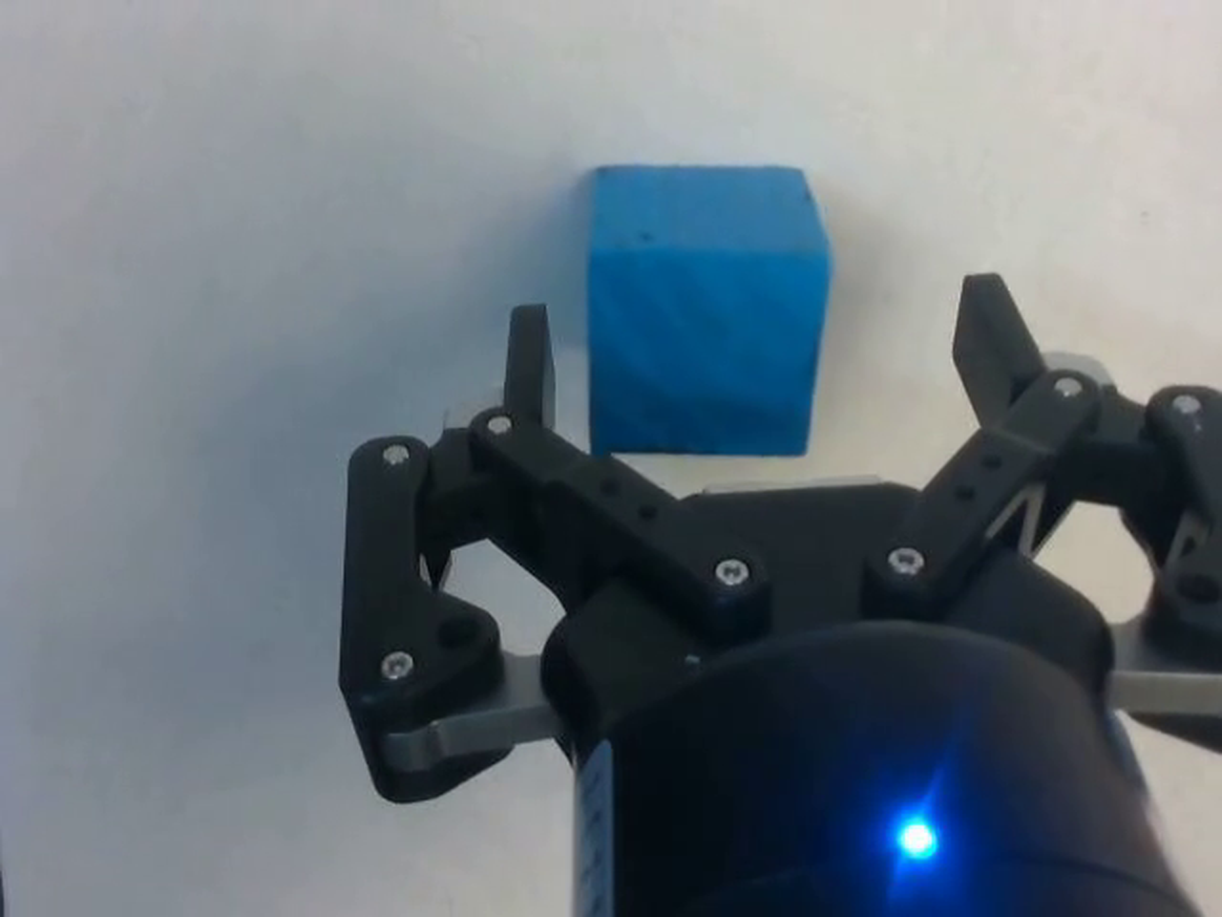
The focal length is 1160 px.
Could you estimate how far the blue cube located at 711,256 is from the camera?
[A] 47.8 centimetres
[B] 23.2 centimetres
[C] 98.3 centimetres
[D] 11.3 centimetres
B
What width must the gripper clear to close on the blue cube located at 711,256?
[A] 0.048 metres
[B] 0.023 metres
A
